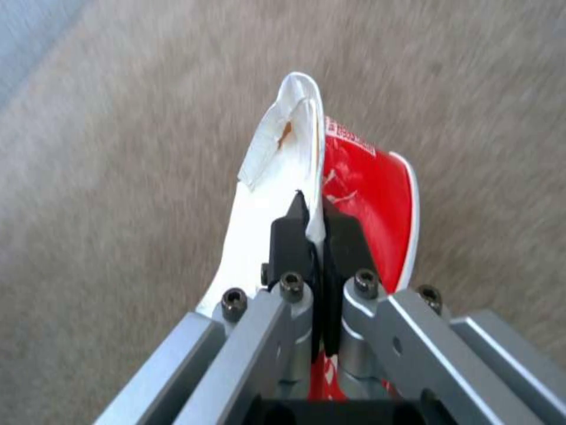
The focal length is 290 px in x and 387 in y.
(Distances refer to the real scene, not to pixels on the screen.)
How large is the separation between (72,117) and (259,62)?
0.248 metres

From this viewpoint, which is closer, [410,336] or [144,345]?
[410,336]

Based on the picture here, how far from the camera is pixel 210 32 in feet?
1.090

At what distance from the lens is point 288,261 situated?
0.103m

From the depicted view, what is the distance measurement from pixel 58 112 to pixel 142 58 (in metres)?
0.124

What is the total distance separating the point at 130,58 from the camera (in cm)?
36.8

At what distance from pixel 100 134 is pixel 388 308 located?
343 millimetres

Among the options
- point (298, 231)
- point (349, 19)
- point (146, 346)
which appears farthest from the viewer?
point (349, 19)

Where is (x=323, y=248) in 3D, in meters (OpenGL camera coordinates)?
(0.015, -0.010, -0.115)

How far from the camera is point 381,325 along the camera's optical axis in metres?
0.085

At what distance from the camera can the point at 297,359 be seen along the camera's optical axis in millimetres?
94

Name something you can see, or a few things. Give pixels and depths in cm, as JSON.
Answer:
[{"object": "red-and-white wrapper", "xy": [360, 195], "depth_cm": 14.6}]

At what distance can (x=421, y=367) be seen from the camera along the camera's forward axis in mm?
71

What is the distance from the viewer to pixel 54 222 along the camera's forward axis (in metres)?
0.275

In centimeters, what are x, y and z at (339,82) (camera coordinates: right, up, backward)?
(4.8, 8.6, -24.8)

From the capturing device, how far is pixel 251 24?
1.032 feet

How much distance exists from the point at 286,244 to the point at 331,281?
0.78 inches

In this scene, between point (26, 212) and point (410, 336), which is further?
point (26, 212)
